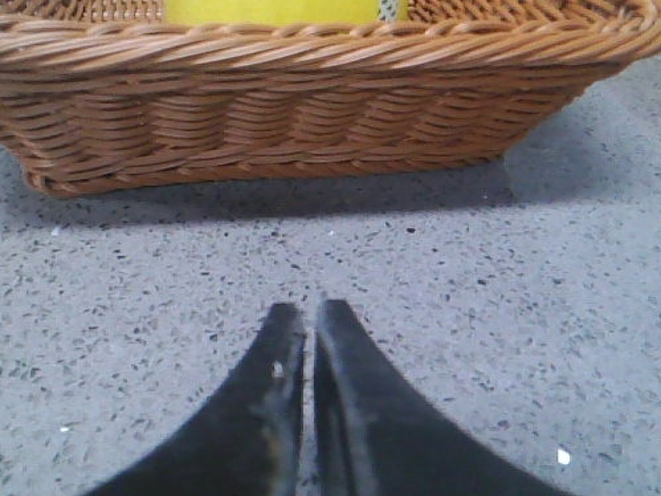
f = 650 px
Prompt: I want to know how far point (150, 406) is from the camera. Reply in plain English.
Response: Point (150, 406) sits about 0.157m away.

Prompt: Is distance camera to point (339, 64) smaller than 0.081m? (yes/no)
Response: no

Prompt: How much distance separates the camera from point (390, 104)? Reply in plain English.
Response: I'd say 0.195m.

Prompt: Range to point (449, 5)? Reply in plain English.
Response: 0.309m or so.

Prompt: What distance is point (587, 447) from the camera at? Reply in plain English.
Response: Depth: 0.159m.

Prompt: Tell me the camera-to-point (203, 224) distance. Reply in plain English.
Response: 0.211m.

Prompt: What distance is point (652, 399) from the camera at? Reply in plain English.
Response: I'd estimate 0.171m.

